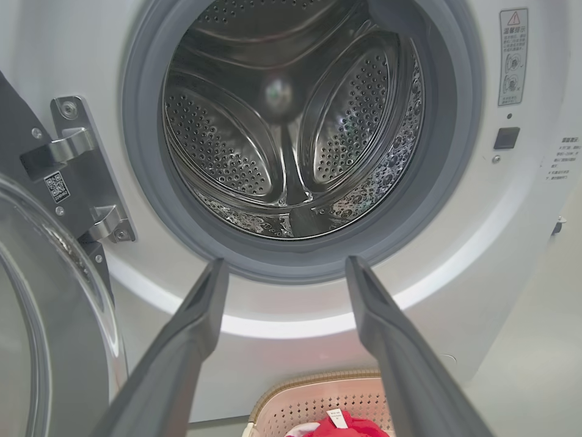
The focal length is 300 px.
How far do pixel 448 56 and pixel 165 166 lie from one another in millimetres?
250

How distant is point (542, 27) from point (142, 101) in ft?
1.04

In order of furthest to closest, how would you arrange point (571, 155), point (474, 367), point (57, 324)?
point (474, 367) > point (571, 155) > point (57, 324)

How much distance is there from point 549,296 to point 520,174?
23.31 inches

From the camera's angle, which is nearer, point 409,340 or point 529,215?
point 409,340

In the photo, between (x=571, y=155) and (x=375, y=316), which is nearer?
(x=375, y=316)

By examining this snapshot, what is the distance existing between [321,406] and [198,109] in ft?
1.71

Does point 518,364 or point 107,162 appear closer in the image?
point 107,162

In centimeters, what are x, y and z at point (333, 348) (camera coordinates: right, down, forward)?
(5.5, 16.5, 38.2)

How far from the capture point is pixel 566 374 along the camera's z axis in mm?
523

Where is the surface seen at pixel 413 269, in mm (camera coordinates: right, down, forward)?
(143, 60, 351)

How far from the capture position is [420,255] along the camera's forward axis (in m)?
0.34

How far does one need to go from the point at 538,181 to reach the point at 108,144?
15.52 inches

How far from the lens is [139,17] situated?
19.4 centimetres

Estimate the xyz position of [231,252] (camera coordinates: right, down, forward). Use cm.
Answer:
(-6.3, 3.7, 31.5)

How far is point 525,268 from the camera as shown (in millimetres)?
348

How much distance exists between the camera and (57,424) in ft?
0.60

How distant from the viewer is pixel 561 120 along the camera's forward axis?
25.3cm

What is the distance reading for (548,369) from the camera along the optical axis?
20.95 inches

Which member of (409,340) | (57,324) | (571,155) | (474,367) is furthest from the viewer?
(474,367)

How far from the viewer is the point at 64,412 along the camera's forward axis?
0.19 meters

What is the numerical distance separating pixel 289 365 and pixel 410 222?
243 mm

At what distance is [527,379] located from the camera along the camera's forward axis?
519mm
